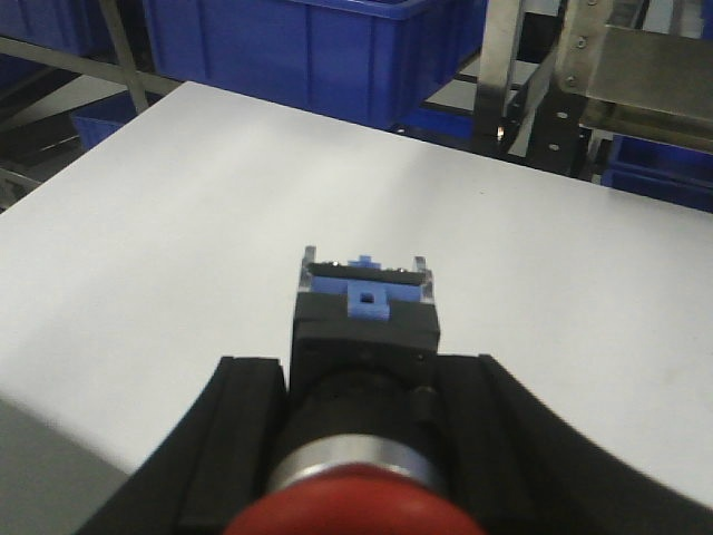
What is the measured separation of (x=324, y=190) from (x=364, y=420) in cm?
56.4

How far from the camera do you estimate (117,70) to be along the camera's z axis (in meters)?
1.032

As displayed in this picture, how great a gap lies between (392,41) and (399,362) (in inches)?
27.54

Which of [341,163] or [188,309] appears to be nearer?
[188,309]

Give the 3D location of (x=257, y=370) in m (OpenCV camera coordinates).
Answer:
(-0.019, 0.023, 0.105)

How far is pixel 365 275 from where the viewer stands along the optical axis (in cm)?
12.8

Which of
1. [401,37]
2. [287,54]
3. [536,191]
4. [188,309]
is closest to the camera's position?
[188,309]

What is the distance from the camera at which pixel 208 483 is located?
7.6 cm

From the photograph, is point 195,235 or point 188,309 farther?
point 195,235

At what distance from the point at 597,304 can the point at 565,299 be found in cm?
2.9

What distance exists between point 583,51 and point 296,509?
2.341ft

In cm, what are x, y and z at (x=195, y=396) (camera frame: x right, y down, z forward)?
(-13.2, 12.0, 45.4)

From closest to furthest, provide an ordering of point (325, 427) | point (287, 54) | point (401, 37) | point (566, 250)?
point (325, 427) → point (566, 250) → point (401, 37) → point (287, 54)

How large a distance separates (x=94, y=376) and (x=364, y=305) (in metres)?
0.432

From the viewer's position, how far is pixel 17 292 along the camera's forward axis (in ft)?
1.788

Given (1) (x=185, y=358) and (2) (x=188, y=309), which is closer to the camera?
(1) (x=185, y=358)

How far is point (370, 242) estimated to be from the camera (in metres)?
0.579

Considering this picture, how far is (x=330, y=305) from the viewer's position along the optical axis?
117mm

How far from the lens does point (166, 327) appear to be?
1.660ft

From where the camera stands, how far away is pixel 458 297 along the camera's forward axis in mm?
525

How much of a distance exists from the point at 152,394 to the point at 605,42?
1.697ft

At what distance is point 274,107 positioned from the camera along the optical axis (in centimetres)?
77.4

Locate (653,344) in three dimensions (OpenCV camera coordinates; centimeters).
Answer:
(25.7, 8.3, 48.3)
